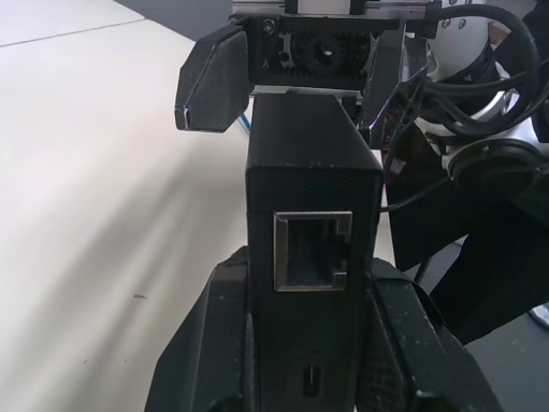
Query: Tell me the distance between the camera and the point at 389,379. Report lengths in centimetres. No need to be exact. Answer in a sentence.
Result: The distance from the camera to the point at 389,379 is 6 centimeters.
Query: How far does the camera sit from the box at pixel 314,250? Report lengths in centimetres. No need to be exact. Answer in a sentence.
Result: The box at pixel 314,250 is at a depth of 7 centimeters.
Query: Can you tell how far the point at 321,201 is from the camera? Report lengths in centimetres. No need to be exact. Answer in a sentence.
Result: The camera is separated from the point at 321,201 by 7 centimeters.
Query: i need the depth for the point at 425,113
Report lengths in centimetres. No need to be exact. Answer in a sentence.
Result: The point at 425,113 lies at roughly 29 centimeters from the camera.
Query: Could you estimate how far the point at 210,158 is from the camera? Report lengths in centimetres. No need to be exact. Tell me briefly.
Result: The scene depth at the point at 210,158 is 35 centimeters.
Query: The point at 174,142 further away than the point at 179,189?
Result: Yep
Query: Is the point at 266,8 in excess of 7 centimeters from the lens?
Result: Yep
